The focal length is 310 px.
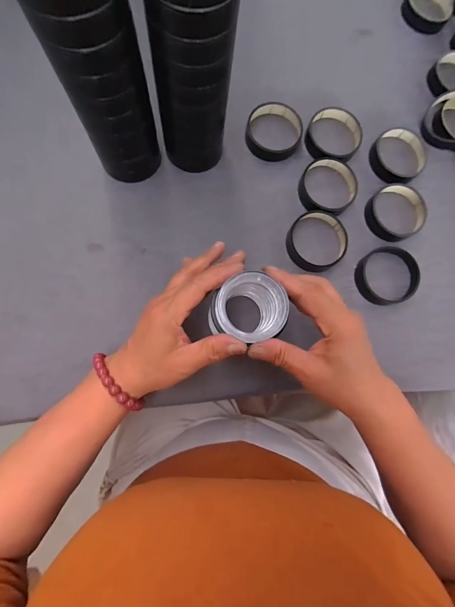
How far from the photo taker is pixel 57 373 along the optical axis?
1.068ft

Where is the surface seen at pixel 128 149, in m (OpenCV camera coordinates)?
(-0.107, -0.166, 0.330)

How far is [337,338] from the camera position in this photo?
0.801 feet

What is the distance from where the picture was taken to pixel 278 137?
0.383 metres

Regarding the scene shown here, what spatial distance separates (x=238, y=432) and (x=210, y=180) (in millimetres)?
311

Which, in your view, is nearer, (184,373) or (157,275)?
(184,373)

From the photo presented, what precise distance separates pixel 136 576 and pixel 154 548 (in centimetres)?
1.6

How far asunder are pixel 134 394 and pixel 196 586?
0.461ft

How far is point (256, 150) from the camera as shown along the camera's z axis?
1.241ft

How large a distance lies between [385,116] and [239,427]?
0.452 m

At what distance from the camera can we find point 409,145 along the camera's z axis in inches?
15.42

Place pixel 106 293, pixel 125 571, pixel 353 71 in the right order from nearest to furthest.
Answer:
pixel 125 571
pixel 106 293
pixel 353 71

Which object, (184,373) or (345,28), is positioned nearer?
(184,373)

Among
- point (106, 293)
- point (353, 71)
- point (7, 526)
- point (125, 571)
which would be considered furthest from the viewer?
point (353, 71)

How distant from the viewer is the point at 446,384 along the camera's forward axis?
0.347m

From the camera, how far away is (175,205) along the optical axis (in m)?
0.364

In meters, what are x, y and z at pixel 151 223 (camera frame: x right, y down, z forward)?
(-0.089, -0.094, 0.357)

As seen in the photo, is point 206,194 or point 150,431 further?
point 150,431

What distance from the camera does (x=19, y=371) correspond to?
1.067 ft

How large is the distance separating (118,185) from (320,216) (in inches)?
9.53

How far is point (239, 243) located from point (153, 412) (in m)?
0.280

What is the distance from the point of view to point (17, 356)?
1.079 ft

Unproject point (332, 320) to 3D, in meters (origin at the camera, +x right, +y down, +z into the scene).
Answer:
(0.084, 0.014, 0.244)
